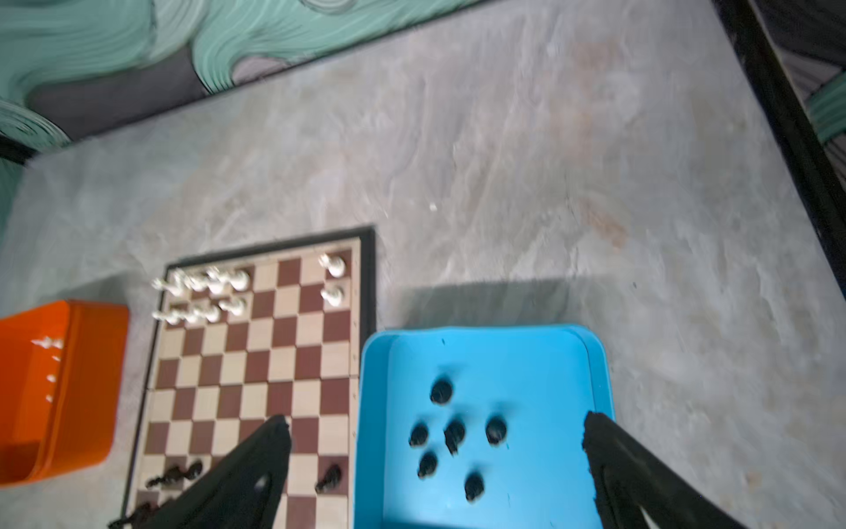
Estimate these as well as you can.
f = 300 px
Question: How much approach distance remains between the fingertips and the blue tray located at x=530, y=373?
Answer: 5.1 in

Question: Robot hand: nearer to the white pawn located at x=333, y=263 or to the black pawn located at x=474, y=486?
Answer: the black pawn

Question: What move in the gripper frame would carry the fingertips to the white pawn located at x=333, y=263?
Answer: left 4.1 in; down 2.2 in; forward 8.6 in

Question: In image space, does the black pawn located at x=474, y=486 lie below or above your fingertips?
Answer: below

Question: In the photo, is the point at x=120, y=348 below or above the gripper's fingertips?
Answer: above

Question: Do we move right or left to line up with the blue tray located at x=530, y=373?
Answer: right

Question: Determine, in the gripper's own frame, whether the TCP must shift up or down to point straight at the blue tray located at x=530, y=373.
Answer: down

